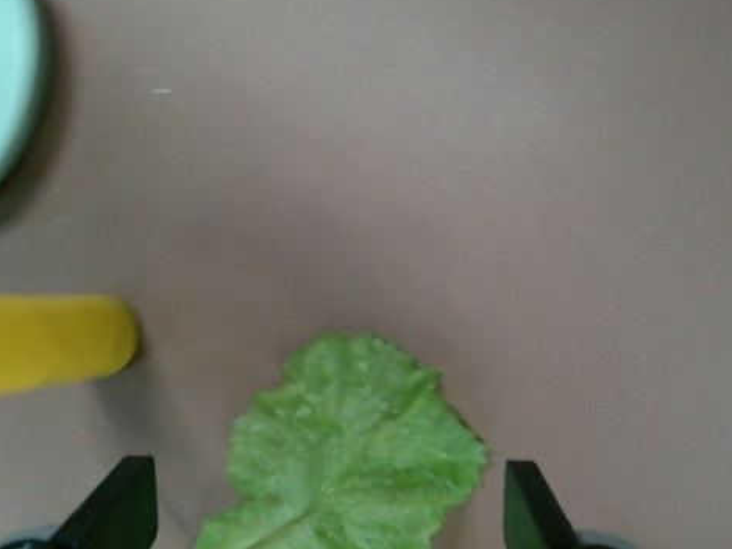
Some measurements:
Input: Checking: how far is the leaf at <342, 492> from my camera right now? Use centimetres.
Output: Approx. 29.2 cm
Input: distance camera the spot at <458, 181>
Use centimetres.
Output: Approx. 28.8 cm
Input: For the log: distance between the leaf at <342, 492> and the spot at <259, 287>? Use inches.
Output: Approx. 4.4 in
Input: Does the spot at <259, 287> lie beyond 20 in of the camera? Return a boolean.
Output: False
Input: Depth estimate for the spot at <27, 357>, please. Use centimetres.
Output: Approx. 28.4 cm
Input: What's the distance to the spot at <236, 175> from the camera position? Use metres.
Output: Approx. 0.336 m
